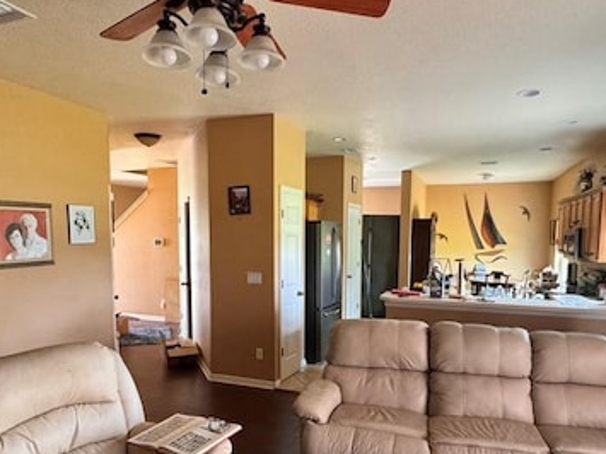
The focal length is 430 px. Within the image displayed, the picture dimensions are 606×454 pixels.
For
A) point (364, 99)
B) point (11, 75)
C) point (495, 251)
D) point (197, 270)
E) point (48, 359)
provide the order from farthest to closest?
point (495, 251), point (197, 270), point (364, 99), point (11, 75), point (48, 359)

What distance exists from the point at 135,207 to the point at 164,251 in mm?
972

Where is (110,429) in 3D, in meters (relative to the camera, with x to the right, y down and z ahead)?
(-0.89, 0.94, 1.89)

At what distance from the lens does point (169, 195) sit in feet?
25.3

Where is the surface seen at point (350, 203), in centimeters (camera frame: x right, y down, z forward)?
(75, -31, 695)

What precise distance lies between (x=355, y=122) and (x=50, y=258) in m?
3.16

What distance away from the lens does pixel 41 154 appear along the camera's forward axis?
362 centimetres

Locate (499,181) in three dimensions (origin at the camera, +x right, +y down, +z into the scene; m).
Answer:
(4.11, -0.88, 9.27)

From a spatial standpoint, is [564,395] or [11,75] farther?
[11,75]

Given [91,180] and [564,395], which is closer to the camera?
[564,395]

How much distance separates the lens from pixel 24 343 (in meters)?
3.37

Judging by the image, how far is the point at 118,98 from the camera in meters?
3.81

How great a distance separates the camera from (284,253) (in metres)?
4.56

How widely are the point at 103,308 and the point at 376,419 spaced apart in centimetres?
288

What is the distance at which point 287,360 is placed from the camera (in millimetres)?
4586

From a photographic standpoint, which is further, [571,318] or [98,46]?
[571,318]

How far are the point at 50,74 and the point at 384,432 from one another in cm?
331

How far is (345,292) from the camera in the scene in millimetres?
6704

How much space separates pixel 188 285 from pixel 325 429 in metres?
4.44

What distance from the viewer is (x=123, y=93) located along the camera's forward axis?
368cm

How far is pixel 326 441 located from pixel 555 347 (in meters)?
1.53

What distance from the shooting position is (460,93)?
367cm

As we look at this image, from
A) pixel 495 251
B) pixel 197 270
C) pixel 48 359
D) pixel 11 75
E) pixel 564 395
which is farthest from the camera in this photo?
pixel 495 251
